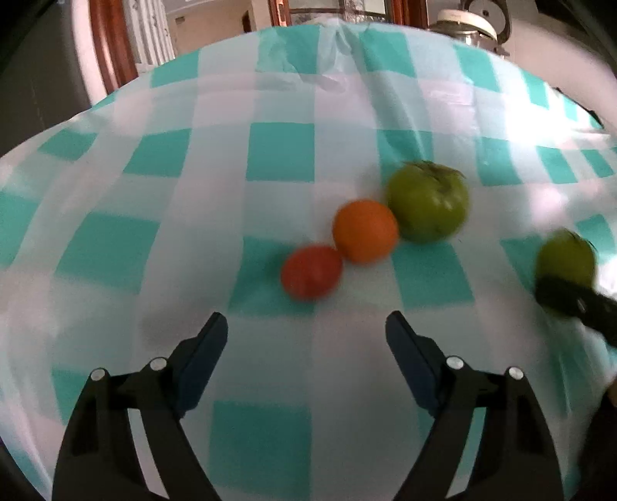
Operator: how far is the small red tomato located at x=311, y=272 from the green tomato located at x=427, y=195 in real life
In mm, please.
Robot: 88 millimetres.
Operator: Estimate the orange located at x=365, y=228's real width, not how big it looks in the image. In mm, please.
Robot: 43 millimetres.
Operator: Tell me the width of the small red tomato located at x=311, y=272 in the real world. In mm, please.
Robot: 36 millimetres.
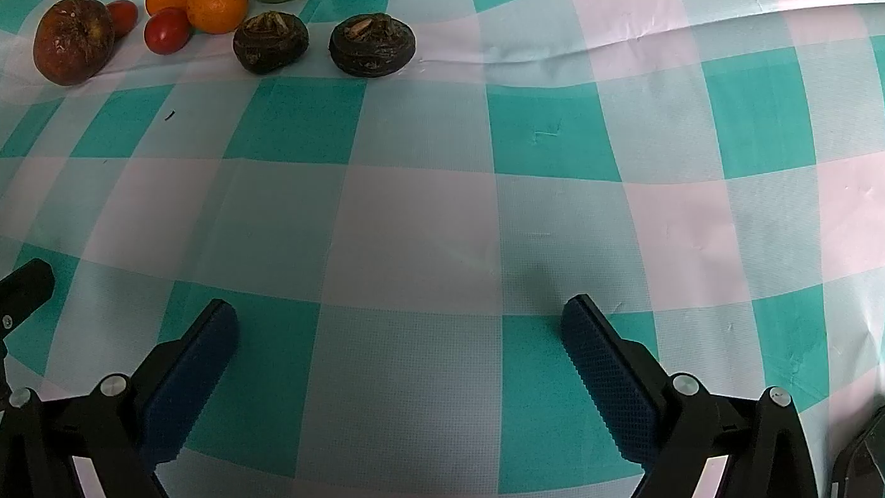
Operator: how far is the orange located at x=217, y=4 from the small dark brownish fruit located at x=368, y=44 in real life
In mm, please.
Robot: 112 millimetres.
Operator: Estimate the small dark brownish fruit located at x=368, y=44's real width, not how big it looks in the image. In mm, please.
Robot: 41 millimetres.
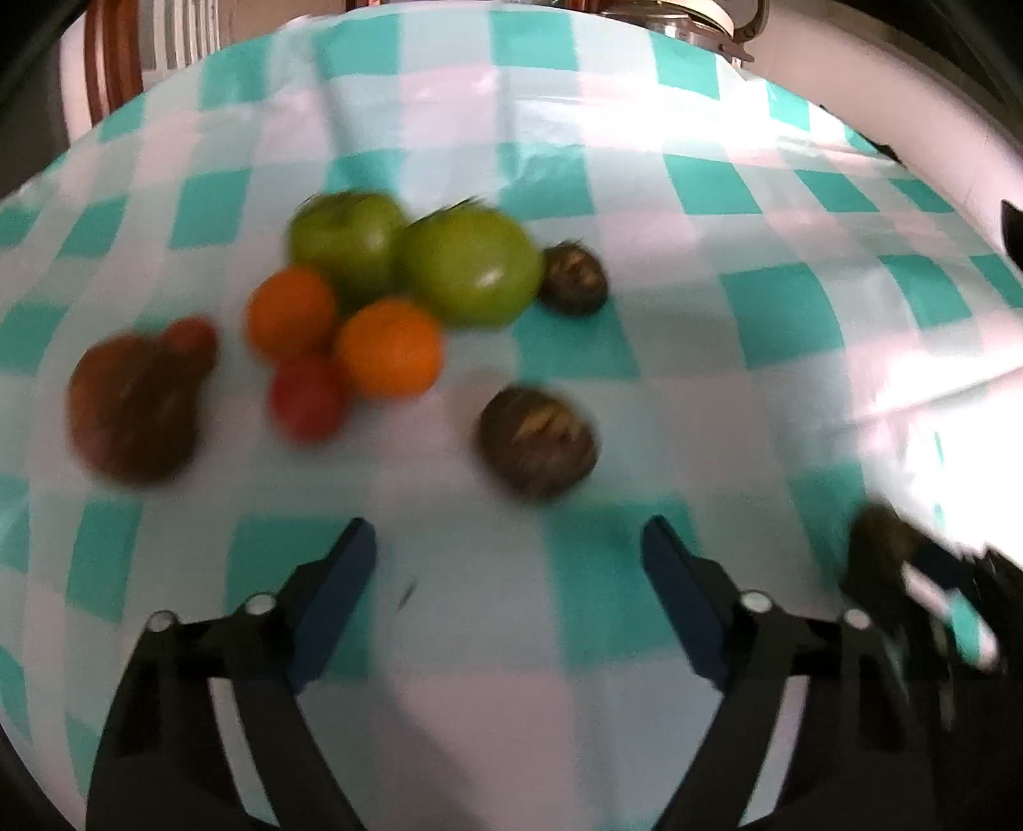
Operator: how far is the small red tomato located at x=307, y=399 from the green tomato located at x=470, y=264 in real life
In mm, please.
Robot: 78 millimetres.
